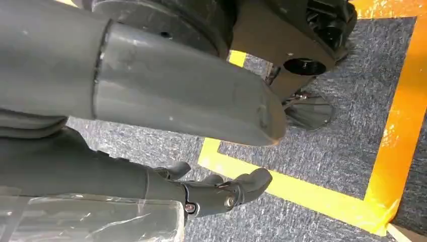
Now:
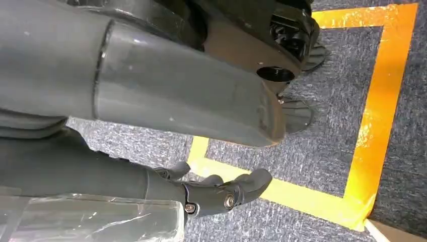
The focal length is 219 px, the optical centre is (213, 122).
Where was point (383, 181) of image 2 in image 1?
[410, 185]
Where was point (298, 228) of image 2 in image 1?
[314, 229]
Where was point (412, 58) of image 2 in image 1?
out of view
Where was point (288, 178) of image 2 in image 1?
[305, 176]
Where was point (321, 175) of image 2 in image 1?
[340, 175]
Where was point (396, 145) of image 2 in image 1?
[425, 146]
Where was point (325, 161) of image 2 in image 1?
[345, 161]
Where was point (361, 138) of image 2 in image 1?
[386, 138]
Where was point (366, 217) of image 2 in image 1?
[389, 221]
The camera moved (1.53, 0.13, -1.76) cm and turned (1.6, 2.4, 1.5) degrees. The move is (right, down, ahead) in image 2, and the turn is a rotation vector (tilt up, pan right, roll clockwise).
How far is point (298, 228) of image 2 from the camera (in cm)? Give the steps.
Same point in image 1: (314, 229)
Lens distortion: small
With the camera's turn undone = (314, 229) rotated by (-1.6, -2.4, -1.5) degrees = (307, 232)
Shift in x = 307 - 298 = 9 px, too small to triangulate
Depth by eye ≈ 54.2 cm
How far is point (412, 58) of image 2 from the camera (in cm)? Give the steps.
Same point in image 1: out of view, so can't triangulate
Depth by eye ≈ 51.7 cm
